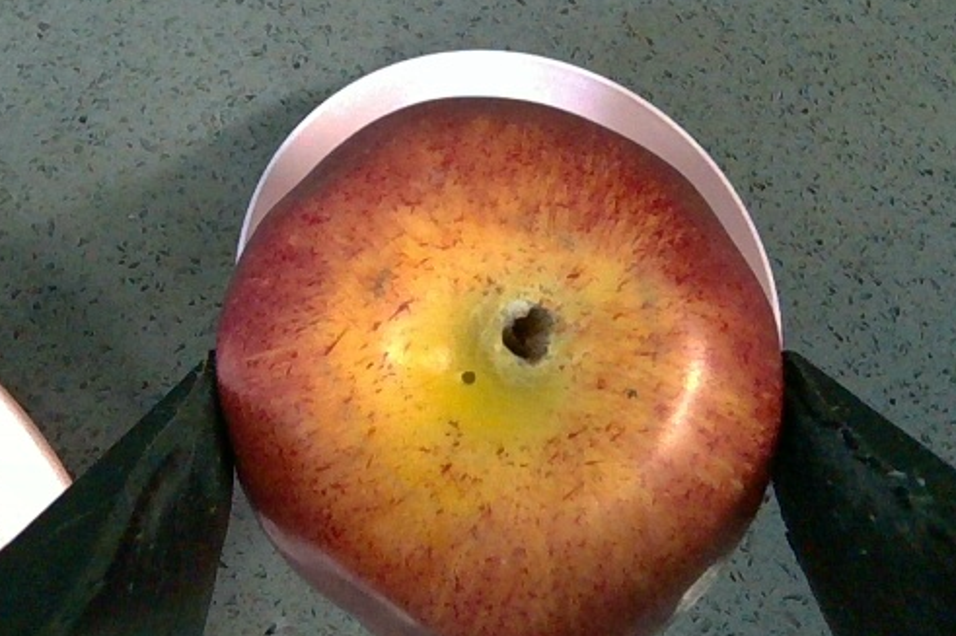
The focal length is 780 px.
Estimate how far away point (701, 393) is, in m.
0.081
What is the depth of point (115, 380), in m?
0.190
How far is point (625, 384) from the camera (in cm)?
8.1
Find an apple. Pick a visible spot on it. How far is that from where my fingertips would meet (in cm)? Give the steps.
Where the fingertips would meet: pixel (489, 383), depth ≈ 10.2 cm
Apple: pixel (503, 349), depth ≈ 8.3 cm
Ahead = object depth − fingertip depth = 8.3 − 10.2 = -1.9 cm
Right of the fingertips ≈ 0.0 cm
Down from the fingertips ≈ -0.8 cm
Distance = √(ahead² + right² + down²) = √((-1.9)² + 0.0² + (-0.8)²) = 2.1 cm
